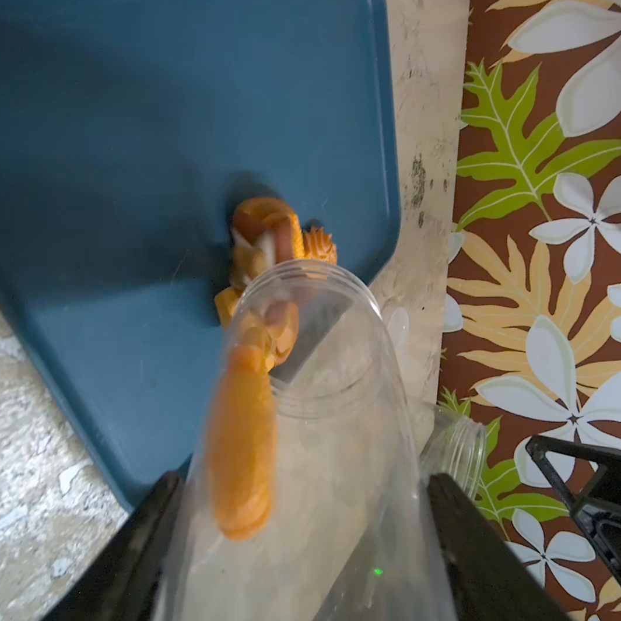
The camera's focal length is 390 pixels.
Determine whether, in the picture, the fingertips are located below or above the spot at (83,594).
above
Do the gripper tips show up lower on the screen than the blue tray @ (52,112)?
yes
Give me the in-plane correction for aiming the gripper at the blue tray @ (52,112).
3.5 inches left, then 2.9 inches up
